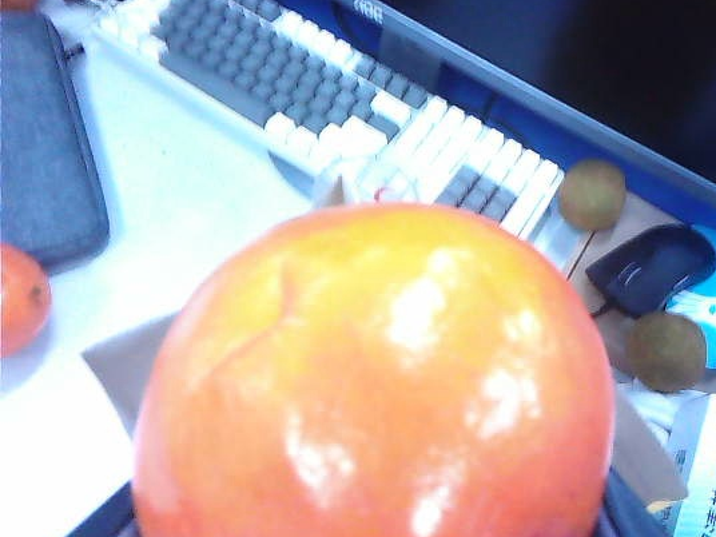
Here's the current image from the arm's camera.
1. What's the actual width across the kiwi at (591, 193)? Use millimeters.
59 millimeters, roughly.
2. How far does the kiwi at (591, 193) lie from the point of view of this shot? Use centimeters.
Maybe 54.4 centimeters.
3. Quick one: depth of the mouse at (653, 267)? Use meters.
Maybe 0.499 meters.
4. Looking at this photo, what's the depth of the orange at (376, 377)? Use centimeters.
Somewhere near 7.9 centimeters.
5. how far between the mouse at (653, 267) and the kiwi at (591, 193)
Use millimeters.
Somewhere around 88 millimeters.
